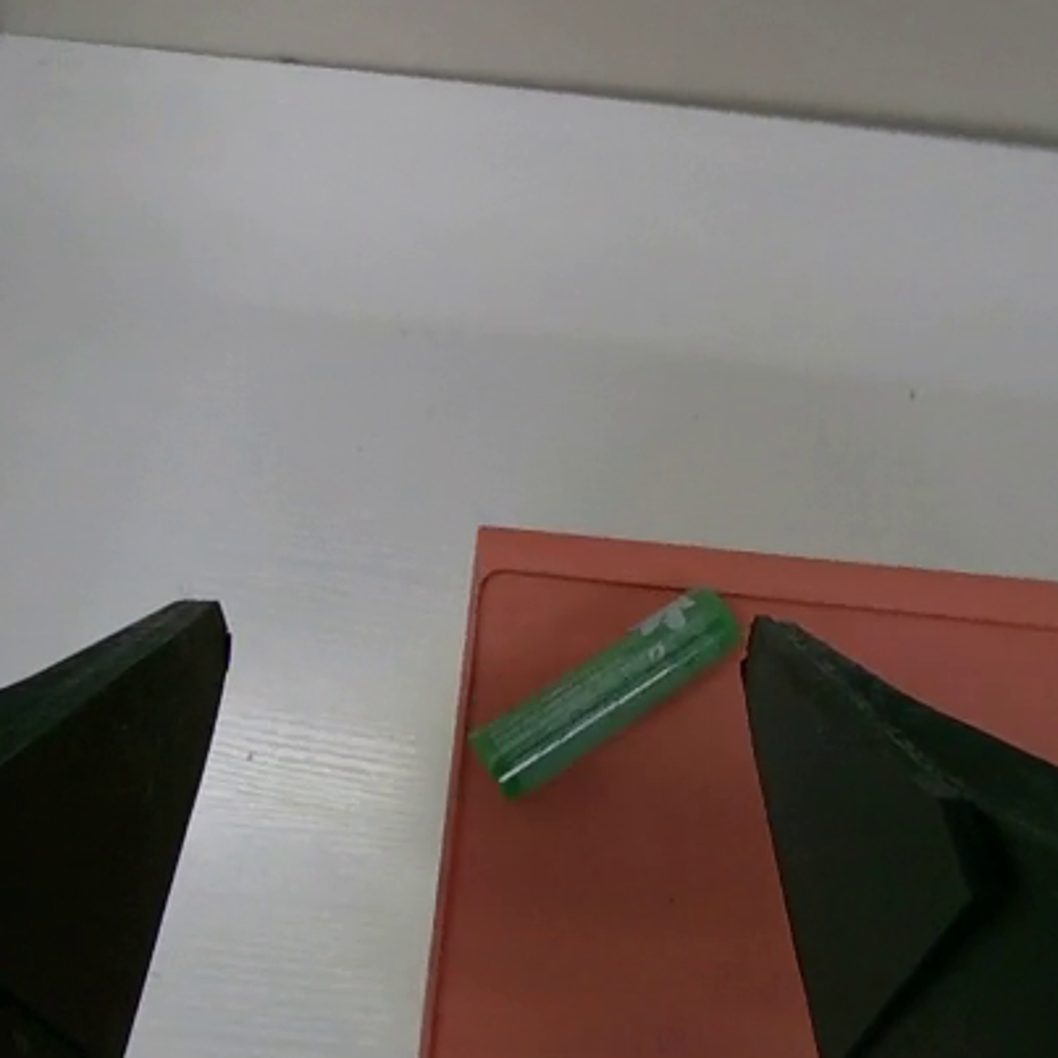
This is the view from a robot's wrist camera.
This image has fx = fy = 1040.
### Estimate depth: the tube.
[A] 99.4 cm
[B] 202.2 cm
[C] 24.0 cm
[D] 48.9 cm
C

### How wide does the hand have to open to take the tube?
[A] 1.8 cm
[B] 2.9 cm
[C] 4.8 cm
A

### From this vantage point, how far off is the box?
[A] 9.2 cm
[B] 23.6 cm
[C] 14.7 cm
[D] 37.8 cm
B

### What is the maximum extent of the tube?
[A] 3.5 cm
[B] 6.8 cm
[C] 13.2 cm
B

